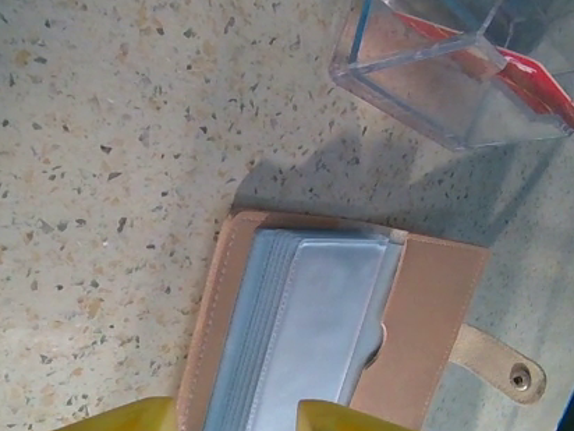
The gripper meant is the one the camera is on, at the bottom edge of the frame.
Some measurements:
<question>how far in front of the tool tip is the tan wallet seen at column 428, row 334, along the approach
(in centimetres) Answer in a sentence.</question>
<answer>Along the gripper's pointing direction, the tan wallet seen at column 428, row 334 lies ahead of the fingertips by 14.1 cm.</answer>
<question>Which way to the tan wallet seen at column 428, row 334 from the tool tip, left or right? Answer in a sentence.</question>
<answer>To line up with the tan wallet seen at column 428, row 334, the gripper must shift right.</answer>
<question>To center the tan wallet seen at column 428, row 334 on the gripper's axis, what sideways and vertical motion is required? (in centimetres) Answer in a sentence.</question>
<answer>In the end effector's frame, pointing the fingers straight at the tan wallet seen at column 428, row 334 calls for a shift of 9.2 cm to the right and 9.0 cm down.</answer>
